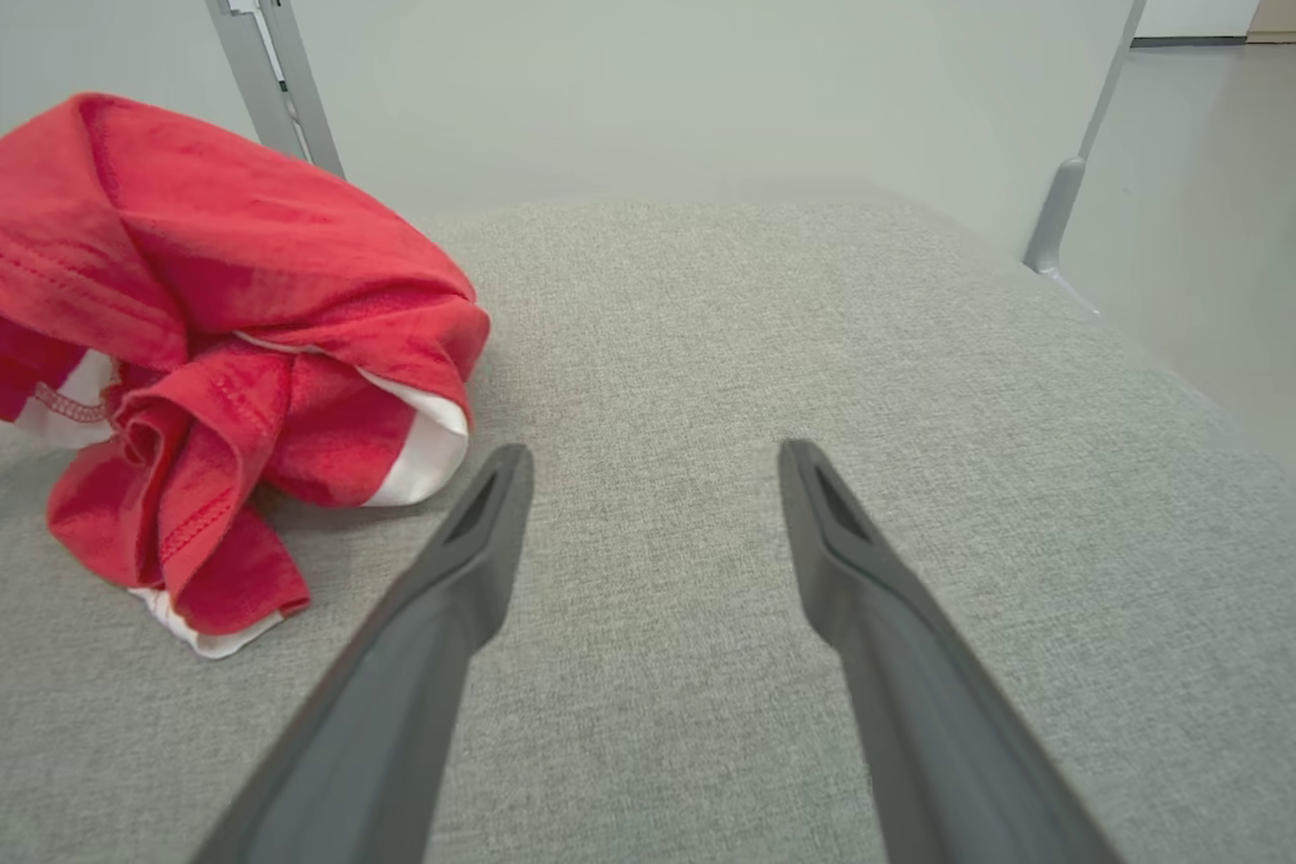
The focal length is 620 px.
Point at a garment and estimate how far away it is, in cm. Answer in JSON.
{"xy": [143, 276], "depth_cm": 15.9}
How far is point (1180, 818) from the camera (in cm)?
14.7
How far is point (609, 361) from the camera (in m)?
0.27
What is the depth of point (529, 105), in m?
0.69
